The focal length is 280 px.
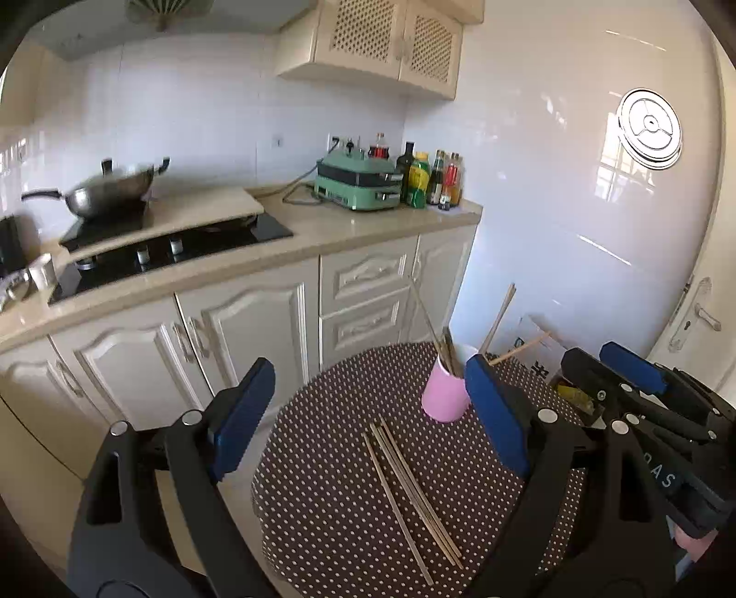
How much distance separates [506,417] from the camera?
0.244 ft

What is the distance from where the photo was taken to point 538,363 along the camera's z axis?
95.2cm

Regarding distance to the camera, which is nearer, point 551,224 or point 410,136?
point 551,224

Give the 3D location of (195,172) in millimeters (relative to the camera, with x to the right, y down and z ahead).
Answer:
(-674, -434, 883)

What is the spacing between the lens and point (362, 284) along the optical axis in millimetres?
934

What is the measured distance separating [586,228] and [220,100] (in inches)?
57.94

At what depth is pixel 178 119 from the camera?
0.73 metres

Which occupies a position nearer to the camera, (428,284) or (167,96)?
(167,96)

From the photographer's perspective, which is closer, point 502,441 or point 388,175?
point 502,441

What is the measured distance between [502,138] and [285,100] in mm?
923

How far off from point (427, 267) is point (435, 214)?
22.1 cm

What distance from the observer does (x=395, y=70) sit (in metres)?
0.86

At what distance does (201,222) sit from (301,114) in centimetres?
71.5

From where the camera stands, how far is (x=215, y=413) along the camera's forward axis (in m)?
0.07

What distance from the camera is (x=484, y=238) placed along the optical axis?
1224 mm

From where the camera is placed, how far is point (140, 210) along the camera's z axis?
1.784ft

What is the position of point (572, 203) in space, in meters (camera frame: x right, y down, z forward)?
(0.774, -0.313, 0.847)

